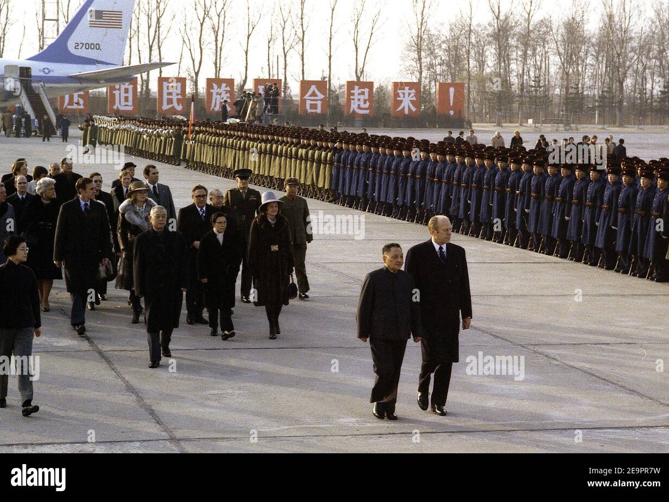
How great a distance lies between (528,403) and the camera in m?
8.28

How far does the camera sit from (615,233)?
15.4m

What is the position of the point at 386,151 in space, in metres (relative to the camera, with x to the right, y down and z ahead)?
(1.16, -2.22, 22.50)

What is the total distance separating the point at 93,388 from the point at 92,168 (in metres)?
24.9

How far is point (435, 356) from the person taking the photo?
792cm

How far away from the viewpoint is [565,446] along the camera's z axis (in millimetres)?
7100

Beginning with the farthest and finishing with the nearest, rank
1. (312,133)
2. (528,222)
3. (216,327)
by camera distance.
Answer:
(312,133) > (528,222) > (216,327)

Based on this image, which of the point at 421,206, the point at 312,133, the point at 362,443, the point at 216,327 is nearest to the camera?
the point at 362,443

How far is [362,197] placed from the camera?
23.7m

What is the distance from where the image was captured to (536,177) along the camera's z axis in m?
17.2

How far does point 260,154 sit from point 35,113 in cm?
2682

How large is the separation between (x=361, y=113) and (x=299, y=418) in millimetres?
63746

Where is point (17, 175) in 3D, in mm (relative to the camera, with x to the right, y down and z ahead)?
(-4116, -975, 13004)

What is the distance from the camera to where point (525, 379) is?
29.8ft

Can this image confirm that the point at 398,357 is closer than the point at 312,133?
Yes

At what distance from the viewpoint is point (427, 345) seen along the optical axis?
26.0 feet

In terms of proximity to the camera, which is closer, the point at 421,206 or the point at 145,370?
the point at 145,370

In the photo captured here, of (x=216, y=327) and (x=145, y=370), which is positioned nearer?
(x=145, y=370)

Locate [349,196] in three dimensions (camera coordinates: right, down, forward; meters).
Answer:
(0.38, -1.34, 24.61)

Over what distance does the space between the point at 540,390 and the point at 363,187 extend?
15.1 meters

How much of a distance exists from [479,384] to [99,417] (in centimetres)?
334

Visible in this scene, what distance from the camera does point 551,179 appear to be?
16746 mm

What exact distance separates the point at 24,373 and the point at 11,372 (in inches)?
29.5
